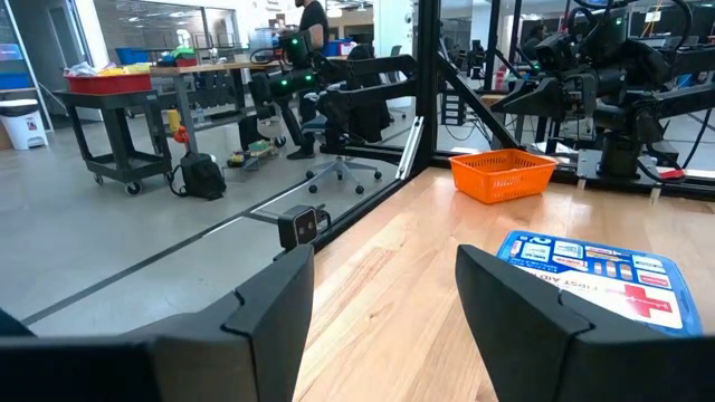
Quick one: depth of the surface at x=566, y=30? [centimetres] Tell me briefly.
Roughly 54.4 centimeters from the viewpoint.

Along the viewing direction, how far away is the surface at x=284, y=220? [centimetres] Tell me briefly.
45.1 centimeters.

how much further is the surface at x=320, y=316 than the surface at x=547, y=333 from the cam
[centimetres] Tell me briefly.
Close to 30.7 centimeters.

distance from camera to the surface at x=458, y=160? [centimetres] Tell me briefly.
About 66.7 centimeters from the camera.

Please report the distance between the lens and the surface at x=141, y=306. [centimetres] Answer in a sentence.
I'd say 164.5 centimeters.

Distance of the surface at x=44, y=83 from the lens? [centimetres] Tell me briefly.
Somewhere near 452.9 centimeters.

